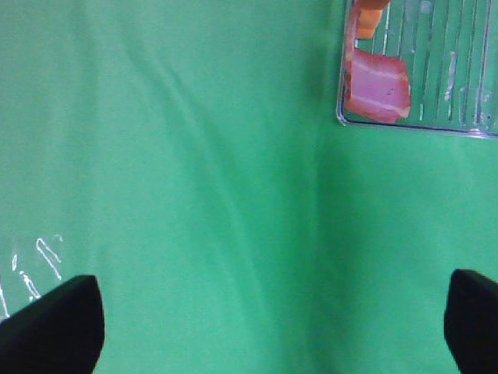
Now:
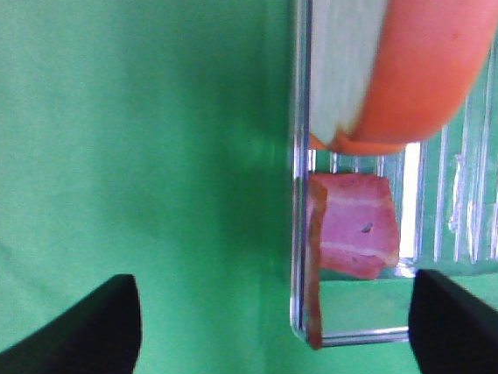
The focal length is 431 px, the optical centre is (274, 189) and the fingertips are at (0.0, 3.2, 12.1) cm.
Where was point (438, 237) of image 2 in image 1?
[437, 105]
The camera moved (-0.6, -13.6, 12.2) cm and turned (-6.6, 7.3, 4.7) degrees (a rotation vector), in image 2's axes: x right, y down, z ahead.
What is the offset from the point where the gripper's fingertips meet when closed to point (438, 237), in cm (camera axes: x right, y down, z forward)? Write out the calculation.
Same point in image 1: (437, 105)
Lens distortion: small
Corrected for the turn = (437, 105) rotated by (6.6, -7.3, -4.7) degrees = (371, 45)
Parallax in y = 45 - 237 = -192 px
Pixels from centre = 45 - 189 = -144 px
Depth = (focal length * move down - pixels from centre * move ahead) / parallax = (431 * (-13.6) - (-144) * 12.2) / (-192) = (-5861.6 - (-1756.8)) / (-192) = -4104.8 / (-192) = 21.4 cm
Right of the camera = (x - centre x) * depth / focal length = (438 - 274) * 21.4 / 431 = 8.1 cm
Down from the camera = (y - centre y) * depth / focal length = (237 - 189) * 21.4 / 431 = 2.4 cm
Offset = (right, down, depth) - fingertips = (8.1, 2.4, 21.4) - (0.0, 3.2, 12.1) = (8.1, -0.8, 9.3) cm
Between the fingers? no
